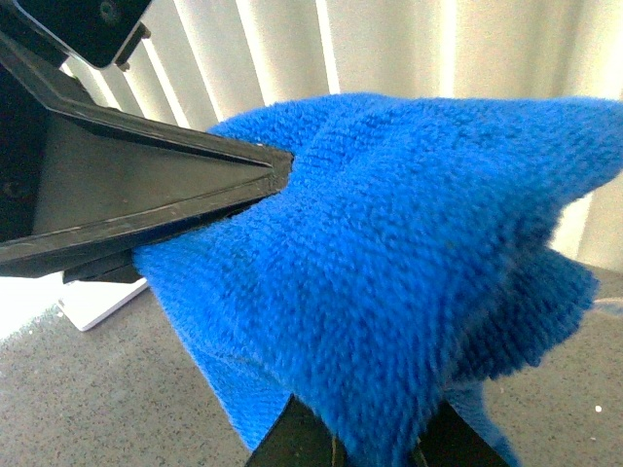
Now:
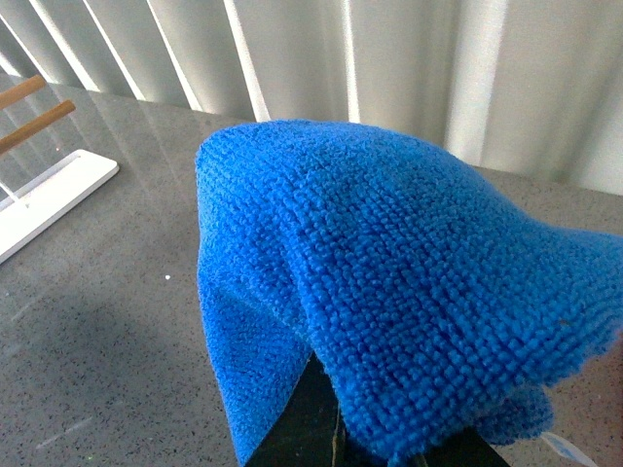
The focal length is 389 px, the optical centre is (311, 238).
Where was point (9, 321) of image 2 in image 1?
[117, 367]
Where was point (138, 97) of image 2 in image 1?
hidden
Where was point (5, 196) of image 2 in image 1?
hidden
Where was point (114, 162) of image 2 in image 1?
hidden
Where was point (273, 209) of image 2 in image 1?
moved
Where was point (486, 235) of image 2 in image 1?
moved
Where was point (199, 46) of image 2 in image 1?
hidden
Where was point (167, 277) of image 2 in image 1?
hidden
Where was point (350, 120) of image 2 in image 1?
hidden
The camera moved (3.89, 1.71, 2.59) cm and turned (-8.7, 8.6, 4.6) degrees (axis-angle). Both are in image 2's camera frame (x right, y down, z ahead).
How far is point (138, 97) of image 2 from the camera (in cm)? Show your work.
In image 1: hidden, so can't triangulate
Depth ~ 76.1 cm
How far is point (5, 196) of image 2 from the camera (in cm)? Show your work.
In image 1: hidden, so can't triangulate
Depth ~ 60.6 cm
